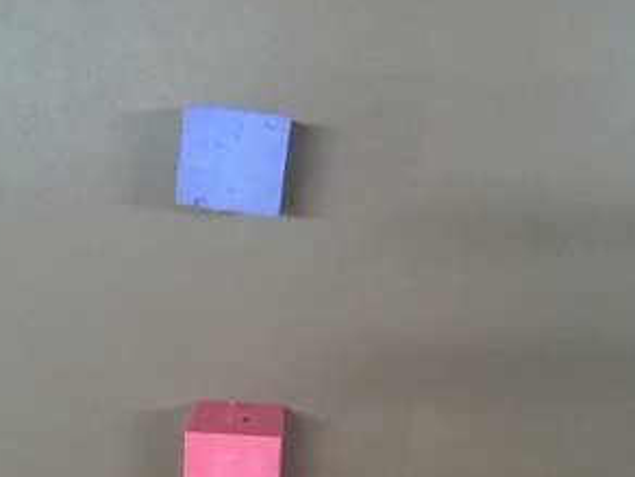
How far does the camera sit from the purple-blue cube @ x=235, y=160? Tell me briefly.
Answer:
The purple-blue cube @ x=235, y=160 is at a depth of 0.50m.
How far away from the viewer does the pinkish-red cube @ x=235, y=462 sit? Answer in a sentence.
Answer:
From where the picture was taken, the pinkish-red cube @ x=235, y=462 is about 0.52m away.
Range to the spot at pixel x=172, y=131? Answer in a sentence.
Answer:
The distance from the camera to the spot at pixel x=172, y=131 comes out to 0.55m.
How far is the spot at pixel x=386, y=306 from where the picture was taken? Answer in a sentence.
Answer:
The camera is separated from the spot at pixel x=386, y=306 by 0.57m.
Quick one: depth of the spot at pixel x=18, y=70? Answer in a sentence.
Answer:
The camera is separated from the spot at pixel x=18, y=70 by 0.55m.
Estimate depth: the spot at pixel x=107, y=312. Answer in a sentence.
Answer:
From the viewpoint of this photo, the spot at pixel x=107, y=312 is 0.57m away.
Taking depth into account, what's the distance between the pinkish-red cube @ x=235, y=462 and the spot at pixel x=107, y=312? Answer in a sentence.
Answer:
The vector from the pinkish-red cube @ x=235, y=462 to the spot at pixel x=107, y=312 has a length of 0.14m.
